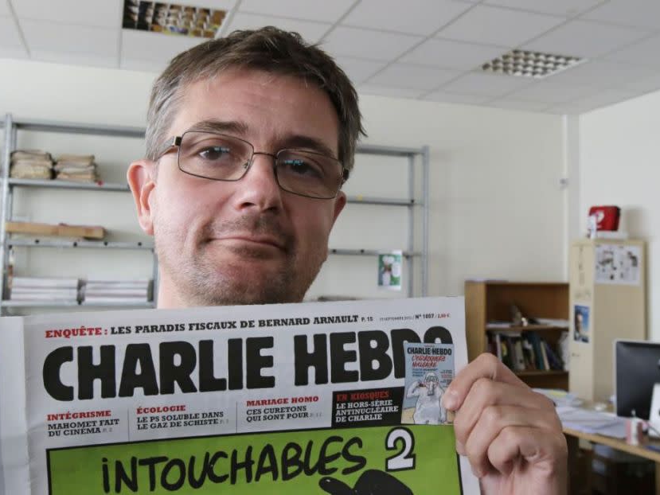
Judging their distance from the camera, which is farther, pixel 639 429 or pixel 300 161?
pixel 639 429

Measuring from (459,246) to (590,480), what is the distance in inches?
79.1

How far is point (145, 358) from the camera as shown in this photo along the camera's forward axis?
67 cm

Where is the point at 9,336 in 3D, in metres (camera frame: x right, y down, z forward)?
(-0.35, 0.10, 0.64)

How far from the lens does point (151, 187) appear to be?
100 centimetres

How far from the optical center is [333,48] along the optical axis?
12.6ft

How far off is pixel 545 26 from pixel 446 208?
1843 millimetres

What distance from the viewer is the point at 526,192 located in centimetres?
532

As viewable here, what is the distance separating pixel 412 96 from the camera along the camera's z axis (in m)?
4.90

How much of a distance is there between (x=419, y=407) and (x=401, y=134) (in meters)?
4.37

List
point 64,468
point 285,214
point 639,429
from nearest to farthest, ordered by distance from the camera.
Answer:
point 64,468 < point 285,214 < point 639,429

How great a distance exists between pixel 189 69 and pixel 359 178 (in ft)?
12.5

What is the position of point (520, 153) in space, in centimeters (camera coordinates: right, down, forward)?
(170, -85, 533)

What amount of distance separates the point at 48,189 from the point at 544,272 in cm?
416

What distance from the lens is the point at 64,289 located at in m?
3.75

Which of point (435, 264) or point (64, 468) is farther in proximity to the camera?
point (435, 264)

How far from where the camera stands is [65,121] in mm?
4017

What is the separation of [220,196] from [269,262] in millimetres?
124

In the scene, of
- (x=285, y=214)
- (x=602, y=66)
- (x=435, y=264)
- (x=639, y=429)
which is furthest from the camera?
(x=435, y=264)

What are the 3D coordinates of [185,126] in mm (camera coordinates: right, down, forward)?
(-228, -191, 924)

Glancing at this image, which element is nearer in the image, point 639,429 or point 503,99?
point 639,429

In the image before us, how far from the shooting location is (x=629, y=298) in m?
4.68

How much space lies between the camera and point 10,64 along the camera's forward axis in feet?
13.2
